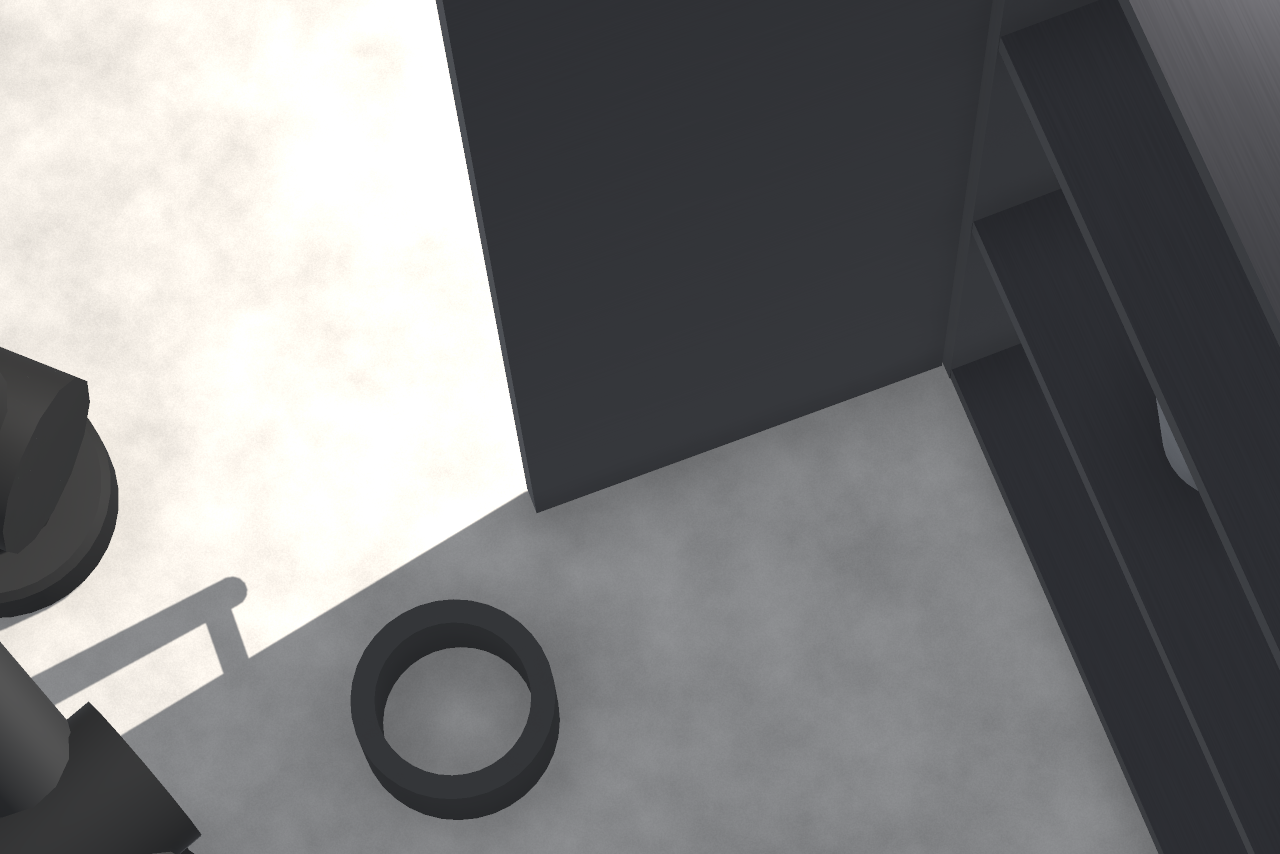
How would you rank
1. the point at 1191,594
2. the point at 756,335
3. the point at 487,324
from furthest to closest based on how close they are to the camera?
the point at 487,324 → the point at 756,335 → the point at 1191,594

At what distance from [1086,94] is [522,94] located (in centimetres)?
24.4

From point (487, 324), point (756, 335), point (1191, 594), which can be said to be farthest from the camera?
point (487, 324)

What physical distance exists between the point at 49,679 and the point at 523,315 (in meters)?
0.40

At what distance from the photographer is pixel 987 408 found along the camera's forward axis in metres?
2.02

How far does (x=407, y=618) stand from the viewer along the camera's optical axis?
1957 millimetres

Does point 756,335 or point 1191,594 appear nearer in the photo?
point 1191,594

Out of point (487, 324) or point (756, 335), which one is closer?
point (756, 335)

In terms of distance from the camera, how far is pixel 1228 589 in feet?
5.80

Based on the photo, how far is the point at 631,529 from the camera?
6.619 ft

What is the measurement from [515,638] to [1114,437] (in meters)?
0.33

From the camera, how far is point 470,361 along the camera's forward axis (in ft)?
6.71

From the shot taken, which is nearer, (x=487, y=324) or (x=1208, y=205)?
(x=1208, y=205)

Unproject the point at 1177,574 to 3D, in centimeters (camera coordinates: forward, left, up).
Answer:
(176.9, -23.7, -6.5)

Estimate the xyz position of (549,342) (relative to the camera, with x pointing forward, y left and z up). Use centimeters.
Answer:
(178.6, 4.0, 3.8)

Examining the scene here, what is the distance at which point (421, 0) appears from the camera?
2.11 m

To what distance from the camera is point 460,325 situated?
2.05 meters

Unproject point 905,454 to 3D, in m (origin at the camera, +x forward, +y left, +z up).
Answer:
(2.025, -0.134, -0.014)

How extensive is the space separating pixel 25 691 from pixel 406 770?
1.374 ft

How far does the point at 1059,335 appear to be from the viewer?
5.920 feet

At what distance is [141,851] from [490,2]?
36.1cm

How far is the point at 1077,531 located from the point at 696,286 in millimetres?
306

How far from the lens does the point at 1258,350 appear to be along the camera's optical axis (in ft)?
5.17
